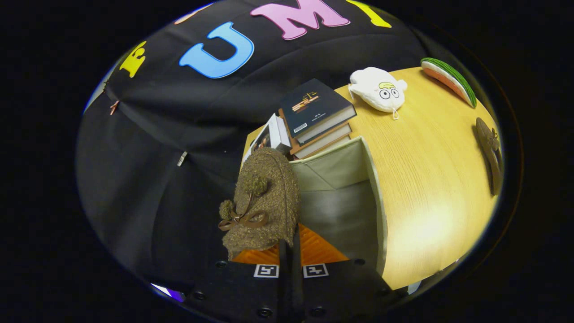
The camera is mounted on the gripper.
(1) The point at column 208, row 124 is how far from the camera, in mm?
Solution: Roughly 725 millimetres.
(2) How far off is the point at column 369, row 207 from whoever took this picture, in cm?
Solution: Around 26.7 centimetres.
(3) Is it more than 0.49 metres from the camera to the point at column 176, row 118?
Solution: Yes
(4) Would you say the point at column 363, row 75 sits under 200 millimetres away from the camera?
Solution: No
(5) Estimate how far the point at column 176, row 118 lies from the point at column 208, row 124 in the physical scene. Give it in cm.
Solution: 22.7 centimetres
